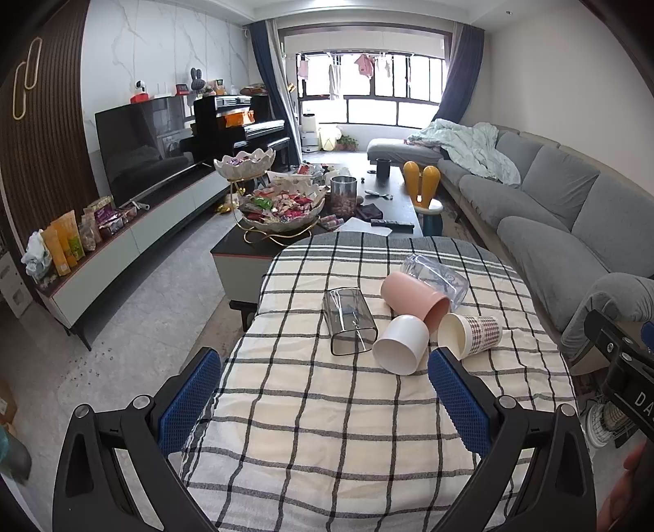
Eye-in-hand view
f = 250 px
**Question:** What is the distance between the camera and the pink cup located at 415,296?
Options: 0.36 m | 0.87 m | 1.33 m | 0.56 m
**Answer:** 0.36 m

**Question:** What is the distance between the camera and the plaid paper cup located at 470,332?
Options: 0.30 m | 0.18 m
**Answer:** 0.30 m

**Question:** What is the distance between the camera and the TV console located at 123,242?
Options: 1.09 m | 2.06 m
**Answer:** 1.09 m

